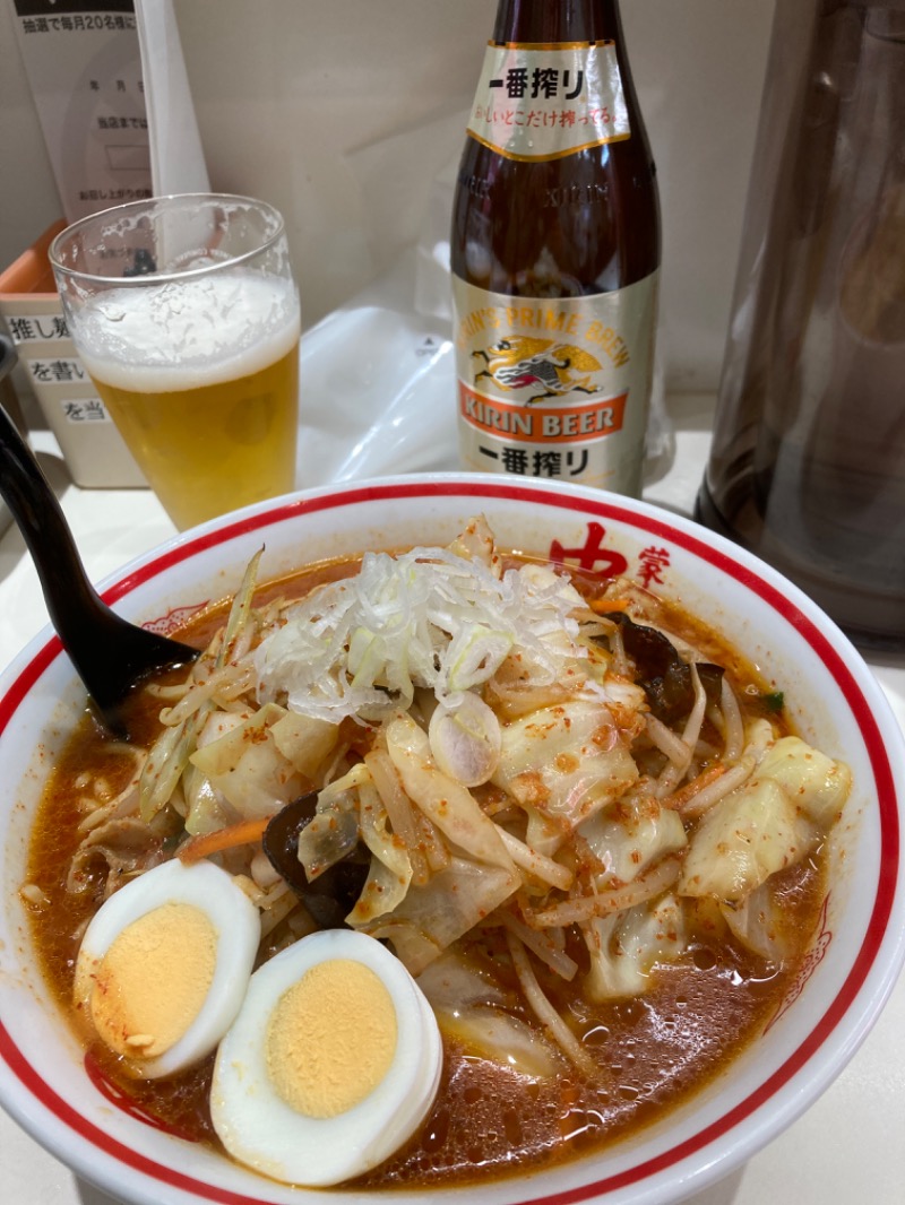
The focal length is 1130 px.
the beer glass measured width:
7 cm
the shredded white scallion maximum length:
8 cm
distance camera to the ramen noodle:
25 cm
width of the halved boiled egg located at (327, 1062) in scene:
4 cm
